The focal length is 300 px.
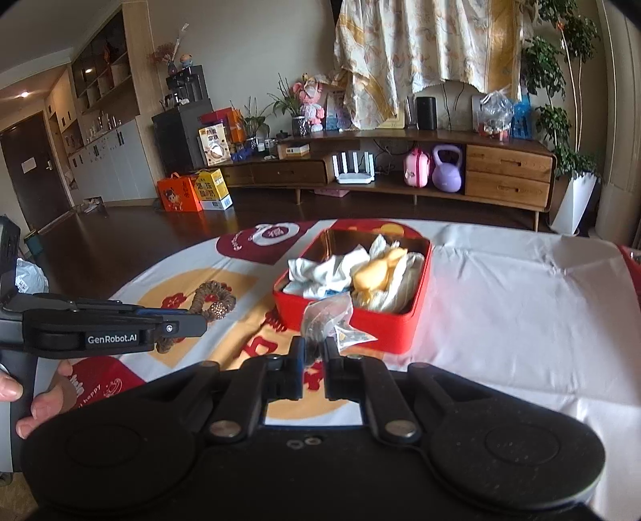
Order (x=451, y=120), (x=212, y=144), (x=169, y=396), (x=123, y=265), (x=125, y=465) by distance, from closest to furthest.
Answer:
1. (x=125, y=465)
2. (x=169, y=396)
3. (x=451, y=120)
4. (x=123, y=265)
5. (x=212, y=144)

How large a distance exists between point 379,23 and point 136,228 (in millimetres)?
2463

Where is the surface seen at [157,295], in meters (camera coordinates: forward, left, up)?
(0.514, 0.299, -0.043)

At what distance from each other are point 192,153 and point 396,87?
1.626 m

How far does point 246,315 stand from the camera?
1.414ft

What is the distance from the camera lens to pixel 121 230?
2396 millimetres

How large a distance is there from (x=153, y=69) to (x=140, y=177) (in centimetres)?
115.7

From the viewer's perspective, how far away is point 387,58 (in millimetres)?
1343

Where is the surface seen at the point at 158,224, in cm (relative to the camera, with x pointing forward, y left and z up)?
(224.3, 130.6, 40.8)

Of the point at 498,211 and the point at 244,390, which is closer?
the point at 244,390

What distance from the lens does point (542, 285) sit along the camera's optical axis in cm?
37.4

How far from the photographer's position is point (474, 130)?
57.24 inches

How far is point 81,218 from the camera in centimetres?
333.7

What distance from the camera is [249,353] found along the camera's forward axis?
0.365 m

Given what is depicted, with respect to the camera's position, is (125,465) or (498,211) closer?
(125,465)

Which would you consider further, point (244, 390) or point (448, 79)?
point (448, 79)

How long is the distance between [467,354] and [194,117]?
2489 millimetres

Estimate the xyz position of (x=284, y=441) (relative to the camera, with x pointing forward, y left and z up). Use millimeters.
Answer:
(53, 6, -34)

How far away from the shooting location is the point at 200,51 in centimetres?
187.2

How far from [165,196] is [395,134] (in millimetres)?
1983

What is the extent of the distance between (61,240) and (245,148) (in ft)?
9.160

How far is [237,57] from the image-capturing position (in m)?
1.819

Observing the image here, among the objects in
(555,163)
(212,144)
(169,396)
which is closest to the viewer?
(169,396)
